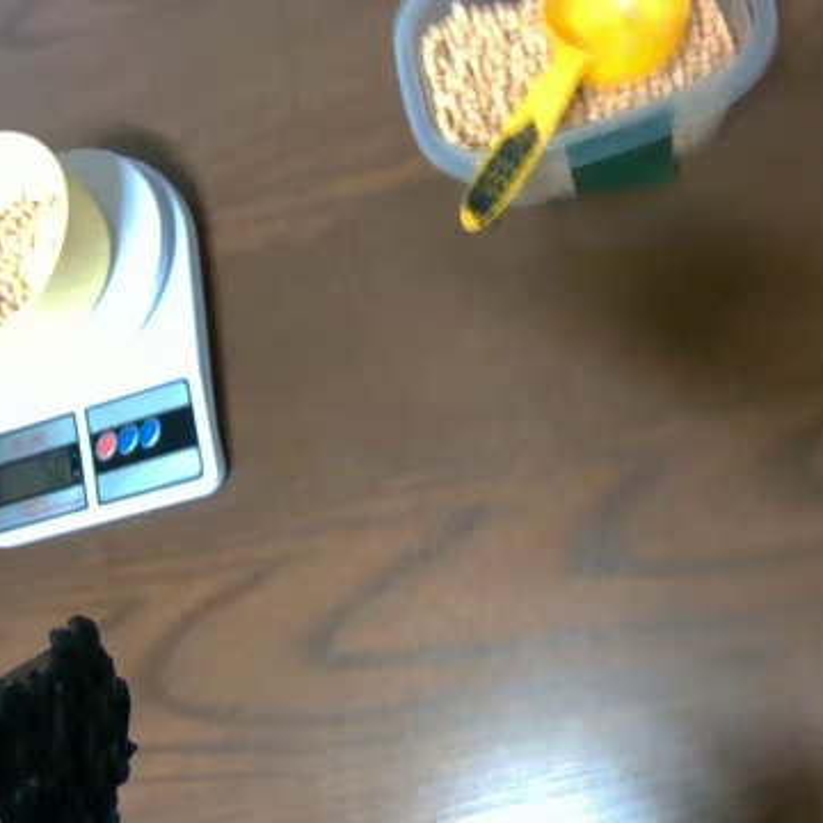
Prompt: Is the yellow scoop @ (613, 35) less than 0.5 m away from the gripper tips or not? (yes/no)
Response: Yes

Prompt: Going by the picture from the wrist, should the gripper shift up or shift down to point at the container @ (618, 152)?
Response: Up

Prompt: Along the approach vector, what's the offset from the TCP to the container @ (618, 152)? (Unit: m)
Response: 0.252 m

